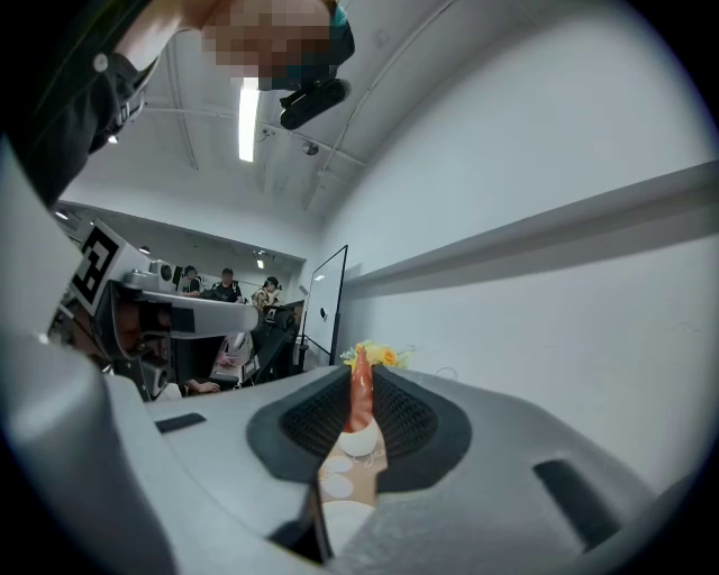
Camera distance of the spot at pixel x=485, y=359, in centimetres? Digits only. 58
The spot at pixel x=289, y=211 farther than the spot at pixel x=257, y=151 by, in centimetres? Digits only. 116
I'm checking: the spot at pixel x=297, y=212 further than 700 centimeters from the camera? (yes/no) no
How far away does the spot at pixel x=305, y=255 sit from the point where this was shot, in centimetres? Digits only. 311
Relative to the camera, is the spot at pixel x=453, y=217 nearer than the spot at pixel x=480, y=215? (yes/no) no
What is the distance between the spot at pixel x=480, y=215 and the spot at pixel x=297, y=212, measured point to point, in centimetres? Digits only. 333
